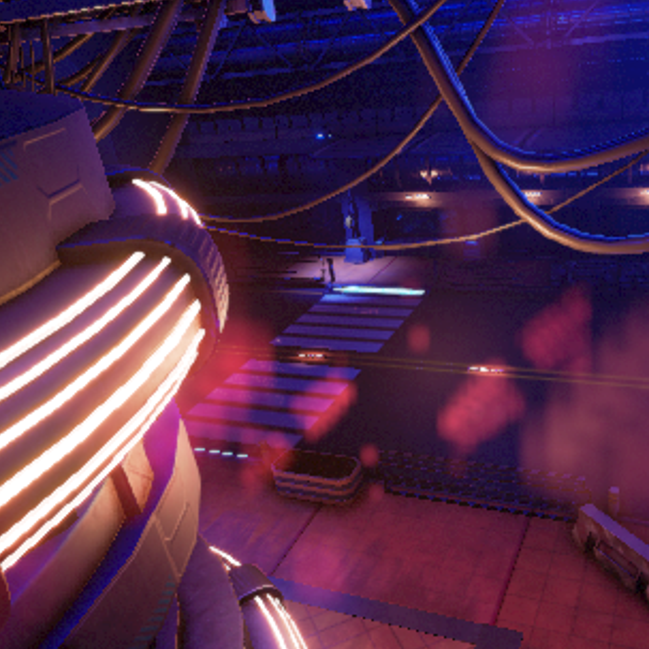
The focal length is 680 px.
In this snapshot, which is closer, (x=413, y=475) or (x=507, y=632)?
(x=507, y=632)

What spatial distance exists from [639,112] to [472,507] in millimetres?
18328

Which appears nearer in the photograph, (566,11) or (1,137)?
(1,137)

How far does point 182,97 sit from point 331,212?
84.1 feet

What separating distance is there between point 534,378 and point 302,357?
27.9 ft

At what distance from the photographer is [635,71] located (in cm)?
2679

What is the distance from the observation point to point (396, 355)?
24.0m

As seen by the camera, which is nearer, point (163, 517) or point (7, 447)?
point (7, 447)

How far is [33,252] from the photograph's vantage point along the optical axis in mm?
3624

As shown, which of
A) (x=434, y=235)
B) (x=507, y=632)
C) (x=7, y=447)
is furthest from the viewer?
(x=434, y=235)

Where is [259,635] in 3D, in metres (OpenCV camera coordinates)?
(-0.69, 3.39, 7.15)

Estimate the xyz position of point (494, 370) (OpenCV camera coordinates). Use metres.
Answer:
(5.60, 1.59, 21.77)

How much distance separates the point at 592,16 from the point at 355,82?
33.9ft

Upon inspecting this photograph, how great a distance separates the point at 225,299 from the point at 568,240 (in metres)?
4.93

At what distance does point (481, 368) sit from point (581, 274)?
25.0 ft

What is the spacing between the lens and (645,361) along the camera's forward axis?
818 inches

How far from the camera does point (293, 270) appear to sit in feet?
111

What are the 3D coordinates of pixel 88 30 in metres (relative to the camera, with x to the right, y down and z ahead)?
(-2.91, -3.63, 9.54)

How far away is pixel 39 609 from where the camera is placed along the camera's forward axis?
11.8 ft

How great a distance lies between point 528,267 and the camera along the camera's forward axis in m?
29.4

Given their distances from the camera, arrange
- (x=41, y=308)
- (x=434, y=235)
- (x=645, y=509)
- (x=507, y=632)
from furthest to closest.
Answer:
(x=434, y=235) → (x=645, y=509) → (x=507, y=632) → (x=41, y=308)

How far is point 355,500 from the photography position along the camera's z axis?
642 inches

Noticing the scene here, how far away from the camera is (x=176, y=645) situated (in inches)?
234
